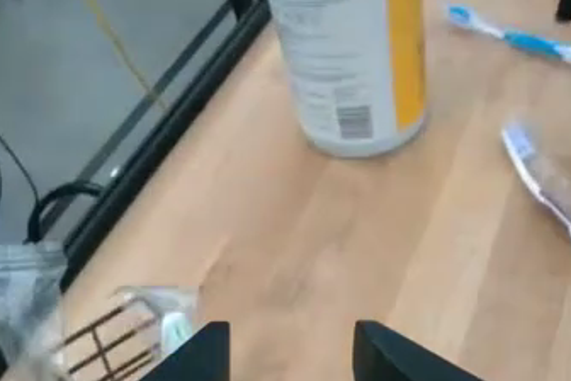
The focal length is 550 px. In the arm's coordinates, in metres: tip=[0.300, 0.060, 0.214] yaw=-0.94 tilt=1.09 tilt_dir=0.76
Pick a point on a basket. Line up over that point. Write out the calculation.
Basket: pixel (102, 349)
Spot straight below the gripper: below the picture
Gap right in the picture: about -0.170 m
Gap up in the picture: about 0.150 m
Picture right, in the arm's axes = (cos(yaw), sin(yaw)) = (cos(-0.94), sin(-0.94)) = (0.590, -0.808)
Picture up, in the arm's axes = (-sin(yaw), cos(yaw)) = (0.808, 0.590)
Move = gap right * picture right + gap up * picture up = -0.170 * (0.590, -0.808) + 0.150 * (0.808, 0.590) = (0.021, 0.226) m
Target = tip + move = (0.300, 0.060) + (0.021, 0.226) = (0.321, 0.286) m
Length of the move = sqrt(0.021^2 + 0.226^2) = 0.227 m
Lined up to begin with (within 0.02 m)? 0.227 >= 0.02, so no
